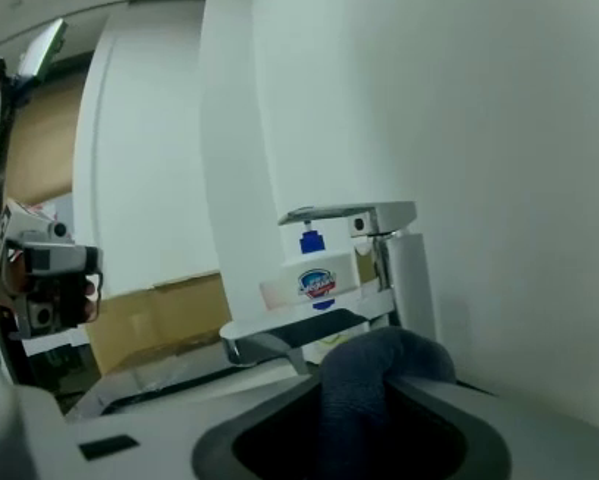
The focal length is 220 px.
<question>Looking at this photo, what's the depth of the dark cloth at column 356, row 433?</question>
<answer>around 3 in</answer>
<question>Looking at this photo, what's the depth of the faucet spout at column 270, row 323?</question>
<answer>around 5 in</answer>
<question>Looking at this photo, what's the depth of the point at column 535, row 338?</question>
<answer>around 4 in</answer>
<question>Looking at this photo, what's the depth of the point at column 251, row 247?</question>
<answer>around 27 in</answer>
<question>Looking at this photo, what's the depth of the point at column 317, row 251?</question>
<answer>around 11 in</answer>
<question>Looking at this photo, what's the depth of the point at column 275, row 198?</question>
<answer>around 28 in</answer>
